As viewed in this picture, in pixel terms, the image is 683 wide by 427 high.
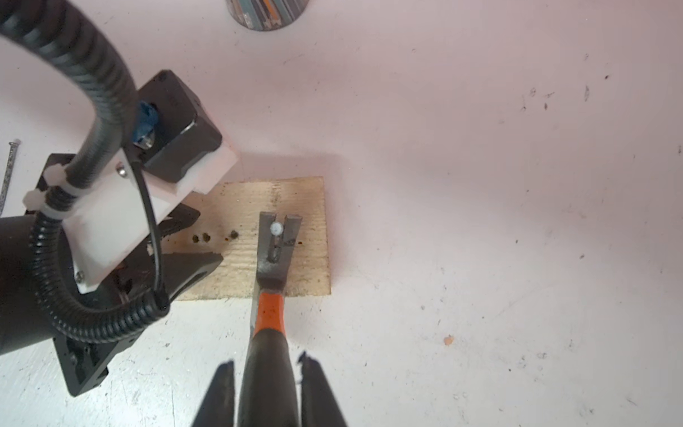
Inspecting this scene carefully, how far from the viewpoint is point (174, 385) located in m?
0.294

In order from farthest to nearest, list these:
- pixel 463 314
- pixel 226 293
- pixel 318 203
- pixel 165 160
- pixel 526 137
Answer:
pixel 526 137 → pixel 463 314 → pixel 318 203 → pixel 226 293 → pixel 165 160

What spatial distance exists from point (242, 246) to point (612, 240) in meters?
0.277

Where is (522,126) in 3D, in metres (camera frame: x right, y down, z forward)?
(0.145, -0.069, 0.339)

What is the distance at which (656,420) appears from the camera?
1.030 ft

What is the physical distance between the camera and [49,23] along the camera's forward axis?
52mm

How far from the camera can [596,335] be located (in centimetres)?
31.9

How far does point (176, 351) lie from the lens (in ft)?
0.975

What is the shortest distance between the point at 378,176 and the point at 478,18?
0.541 feet

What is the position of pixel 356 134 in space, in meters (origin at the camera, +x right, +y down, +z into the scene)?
(0.011, -0.065, 0.329)

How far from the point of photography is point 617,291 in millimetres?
324

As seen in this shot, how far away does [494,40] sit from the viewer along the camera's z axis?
0.348 metres

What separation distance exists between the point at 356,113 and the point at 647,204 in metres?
0.227

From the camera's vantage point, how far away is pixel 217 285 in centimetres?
26.8

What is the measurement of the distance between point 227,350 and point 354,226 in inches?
5.37

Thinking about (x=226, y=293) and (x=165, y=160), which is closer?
(x=165, y=160)

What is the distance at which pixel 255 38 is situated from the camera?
1.106 feet

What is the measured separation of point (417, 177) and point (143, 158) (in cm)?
23.2

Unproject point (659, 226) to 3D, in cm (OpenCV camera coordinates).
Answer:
(23.1, 0.5, 33.3)

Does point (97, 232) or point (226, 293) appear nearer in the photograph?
point (97, 232)

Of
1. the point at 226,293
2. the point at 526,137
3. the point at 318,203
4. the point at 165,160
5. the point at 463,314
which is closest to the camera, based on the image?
the point at 165,160

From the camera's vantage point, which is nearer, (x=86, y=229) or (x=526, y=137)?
(x=86, y=229)

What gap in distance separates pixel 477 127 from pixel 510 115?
2.8cm
